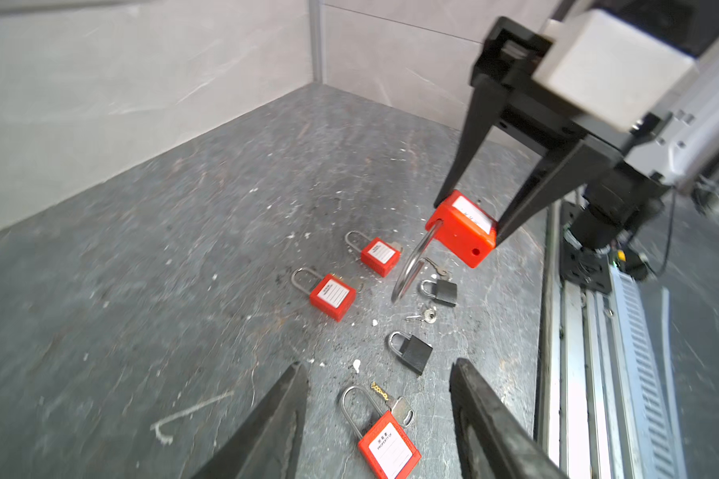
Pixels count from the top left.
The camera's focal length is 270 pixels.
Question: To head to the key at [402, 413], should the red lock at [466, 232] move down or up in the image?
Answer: Down

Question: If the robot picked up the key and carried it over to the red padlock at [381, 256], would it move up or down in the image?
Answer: Up

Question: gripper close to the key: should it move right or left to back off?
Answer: Left

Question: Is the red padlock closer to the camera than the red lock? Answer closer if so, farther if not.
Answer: Farther

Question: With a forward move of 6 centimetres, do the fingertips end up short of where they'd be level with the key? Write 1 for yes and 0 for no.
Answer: 1

